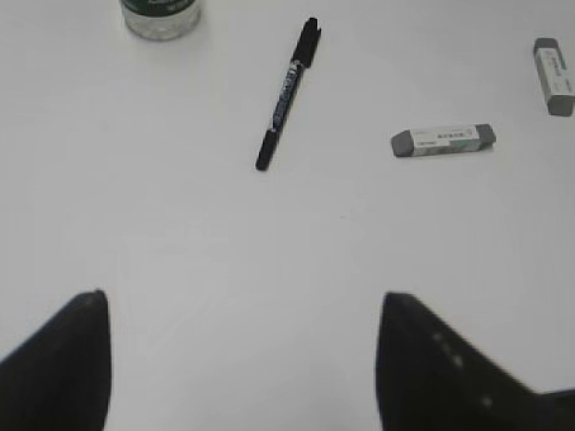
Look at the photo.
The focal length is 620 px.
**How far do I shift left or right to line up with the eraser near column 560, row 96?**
Right: 222 mm

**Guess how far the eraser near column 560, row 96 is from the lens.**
431 mm

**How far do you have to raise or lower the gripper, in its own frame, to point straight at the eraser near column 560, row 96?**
Down: 35 mm

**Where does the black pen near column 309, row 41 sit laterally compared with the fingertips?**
Right: 54 mm

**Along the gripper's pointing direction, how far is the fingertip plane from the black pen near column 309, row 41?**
362 mm

